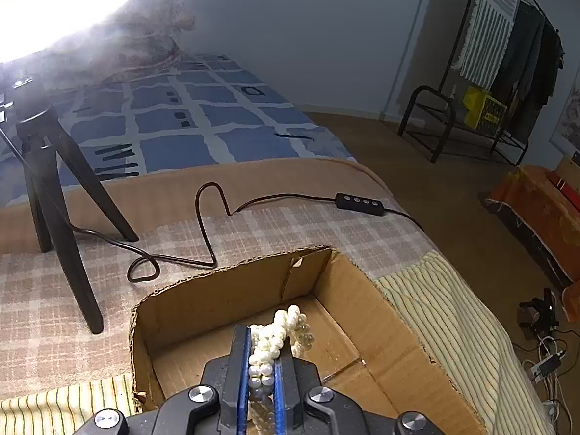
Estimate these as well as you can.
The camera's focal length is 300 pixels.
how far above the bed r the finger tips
9.7cm.
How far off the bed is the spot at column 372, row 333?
2.8cm.
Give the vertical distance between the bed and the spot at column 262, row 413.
10.3cm.
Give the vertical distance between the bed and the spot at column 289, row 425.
13.5cm.
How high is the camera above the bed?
21.4cm.
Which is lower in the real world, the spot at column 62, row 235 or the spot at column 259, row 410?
The spot at column 62, row 235.
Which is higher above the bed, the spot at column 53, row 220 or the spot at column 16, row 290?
The spot at column 53, row 220.
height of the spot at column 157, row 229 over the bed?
0.0cm.
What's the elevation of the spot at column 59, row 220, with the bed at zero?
8.6cm.
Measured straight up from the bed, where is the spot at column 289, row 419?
13.4cm.
